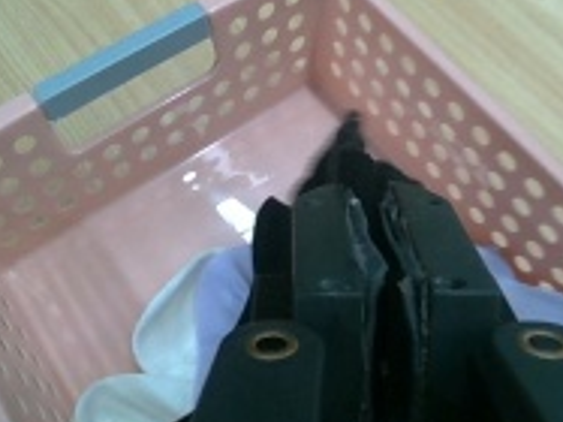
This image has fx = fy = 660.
Between the spot at (173, 40) and the spot at (109, 275), what's the distance? (Unit: inches) Round it. Answer: As the crow flies, the spot at (173, 40) to the spot at (109, 275) is 5 inches.
Which one is more in the foreground, the spot at (109, 275) or the spot at (498, 149)? Answer: Of the spot at (109, 275) and the spot at (498, 149), the camera is closer to the spot at (498, 149).
How far apart, point to point, are the spot at (528, 357) and the spot at (94, 354)? (Unit: inches) Round it. Answer: The spot at (528, 357) and the spot at (94, 354) are 10 inches apart.
If I'm looking through this camera, how far away is the spot at (173, 40)? (Unit: inches) Round it. Answer: By my estimate, the spot at (173, 40) is 11 inches from the camera.
From this vantage point, how far off is the spot at (112, 399)? (Unit: inches) Round it. Answer: The spot at (112, 399) lies at roughly 10 inches from the camera.
I want to know how far the spot at (251, 116) is from the camera. (Unit: inches) Round it. Answer: From where the picture was taken, the spot at (251, 116) is about 14 inches away.
Camera distance of the spot at (528, 357)? (Unit: inches) Round it. Answer: The camera sees the spot at (528, 357) at a depth of 3 inches.
How far does the spot at (94, 354) lie from the point of view of this shot? (Unit: inches) Round it. Answer: From the lens, the spot at (94, 354) is about 12 inches away.
